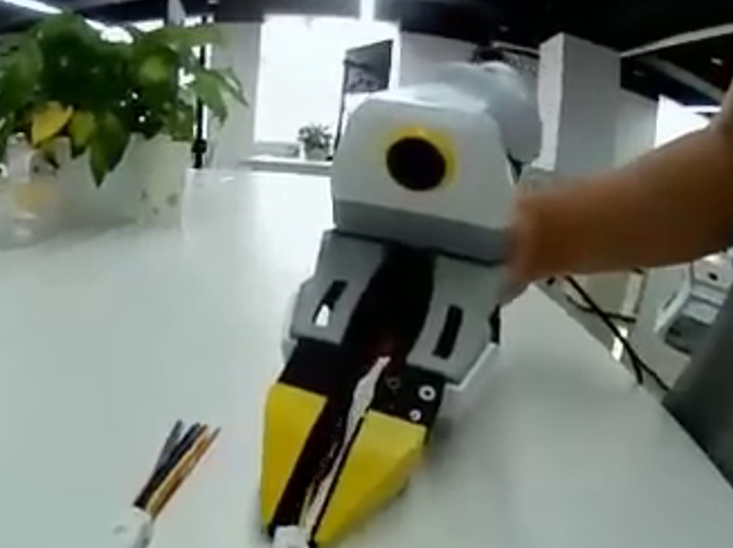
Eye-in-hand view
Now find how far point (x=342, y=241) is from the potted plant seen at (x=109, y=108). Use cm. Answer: 46.2
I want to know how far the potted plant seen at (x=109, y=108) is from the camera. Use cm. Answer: 50.2
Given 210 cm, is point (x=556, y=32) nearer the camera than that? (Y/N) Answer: N.
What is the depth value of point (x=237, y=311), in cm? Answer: 32.3
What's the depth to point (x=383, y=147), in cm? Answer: 18.0
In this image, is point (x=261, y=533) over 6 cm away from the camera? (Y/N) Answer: Y.
